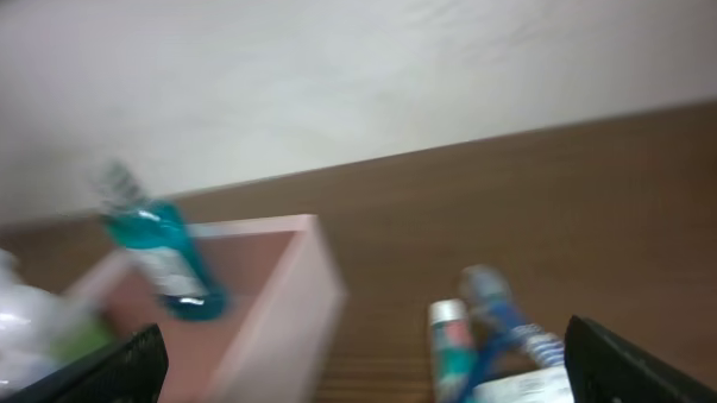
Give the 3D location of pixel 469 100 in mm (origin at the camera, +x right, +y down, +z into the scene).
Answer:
(164, -150, 575)

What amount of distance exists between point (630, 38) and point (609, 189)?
0.785 ft

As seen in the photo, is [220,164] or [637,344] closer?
[637,344]

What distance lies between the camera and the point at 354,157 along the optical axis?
64.7 cm

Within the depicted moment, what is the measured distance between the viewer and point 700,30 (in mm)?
493

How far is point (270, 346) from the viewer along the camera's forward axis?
246mm

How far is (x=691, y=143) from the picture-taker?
44.8cm

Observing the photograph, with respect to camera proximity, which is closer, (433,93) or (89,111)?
(433,93)

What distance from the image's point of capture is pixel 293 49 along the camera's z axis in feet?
1.855

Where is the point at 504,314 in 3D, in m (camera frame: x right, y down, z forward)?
(0.111, 0.086, 0.294)

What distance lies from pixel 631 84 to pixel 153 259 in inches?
24.87

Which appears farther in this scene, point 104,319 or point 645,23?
point 645,23

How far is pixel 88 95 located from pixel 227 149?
9.91 inches

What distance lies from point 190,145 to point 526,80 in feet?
1.814

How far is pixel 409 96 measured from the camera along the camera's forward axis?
0.582m

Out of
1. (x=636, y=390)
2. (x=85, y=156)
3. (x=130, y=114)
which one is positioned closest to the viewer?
(x=636, y=390)

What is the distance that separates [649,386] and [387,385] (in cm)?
23.4

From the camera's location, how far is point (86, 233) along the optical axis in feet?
2.175

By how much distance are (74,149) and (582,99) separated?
0.869 meters

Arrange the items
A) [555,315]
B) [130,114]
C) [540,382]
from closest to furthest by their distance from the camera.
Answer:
[540,382] → [555,315] → [130,114]

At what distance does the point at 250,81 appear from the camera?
1.964 ft

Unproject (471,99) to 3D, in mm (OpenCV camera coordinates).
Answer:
(167, -151, 573)

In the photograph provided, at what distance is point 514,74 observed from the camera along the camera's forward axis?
1.797ft
